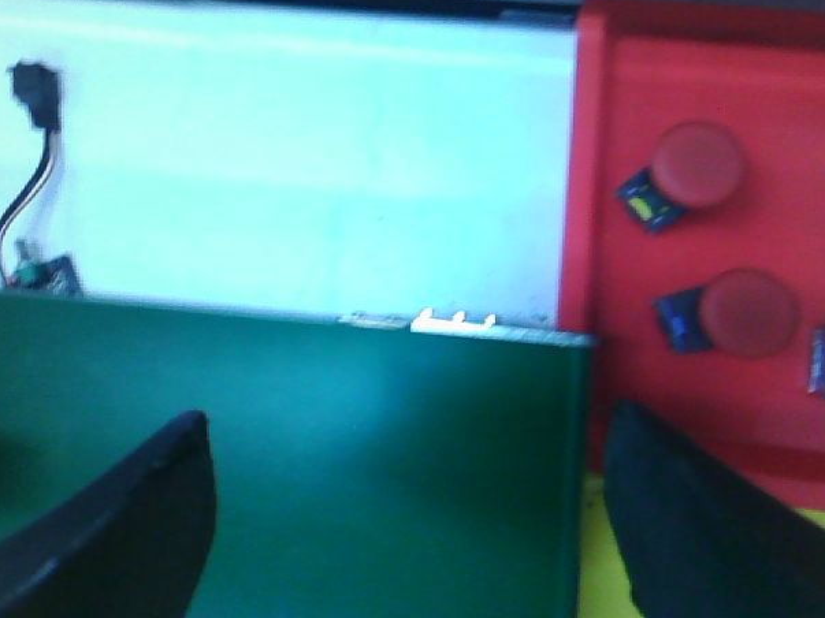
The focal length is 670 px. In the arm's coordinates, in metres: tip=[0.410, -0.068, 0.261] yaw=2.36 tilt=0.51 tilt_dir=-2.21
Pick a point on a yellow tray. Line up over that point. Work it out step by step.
Yellow tray: at (599, 555)
Spot straight below the gripper: (454, 406)
Gap right in the picture ≈ 0.068 m
Gap up in the picture ≈ -0.079 m
Picture right, in the arm's axes = (cos(yaw), sin(yaw)) = (cos(2.36), sin(2.36)) = (-0.710, 0.704)
Picture up, in the arm's axes = (-sin(yaw), cos(yaw)) = (-0.704, -0.710)
Move = gap right * picture right + gap up * picture up = 0.068 * (-0.710, 0.704) + (-0.079) * (-0.704, -0.710) = (0.007, 0.104) m
Goal = tip + move = (0.410, -0.068) + (0.007, 0.104) = (0.417, 0.036) m
Length of the move = sqrt(0.007^2 + 0.104^2) = 0.104 m
Lined up before the move (within 0.02 m)? 0.104 >= 0.02, so no
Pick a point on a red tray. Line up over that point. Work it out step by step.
Red tray: at (751, 112)
Spot straight below the gripper: (454, 406)
Gap right in the picture ≈ 0.158 m
Gap up in the picture ≈ 0.144 m
Picture right, in the arm's axes = (cos(yaw), sin(yaw)) = (cos(2.36), sin(2.36)) = (-0.710, 0.704)
Picture up, in the arm's axes = (-sin(yaw), cos(yaw)) = (-0.704, -0.710)
Move = gap right * picture right + gap up * picture up = 0.158 * (-0.710, 0.704) + 0.144 * (-0.704, -0.710) = (-0.214, 0.009) m
Goal = tip + move = (0.410, -0.068) + (-0.214, 0.009) = (0.196, -0.059) m
Length of the move = sqrt((-0.214)^2 + 0.009^2) = 0.214 m
Lined up before the move (within 0.02 m)? 0.214 >= 0.02, so no
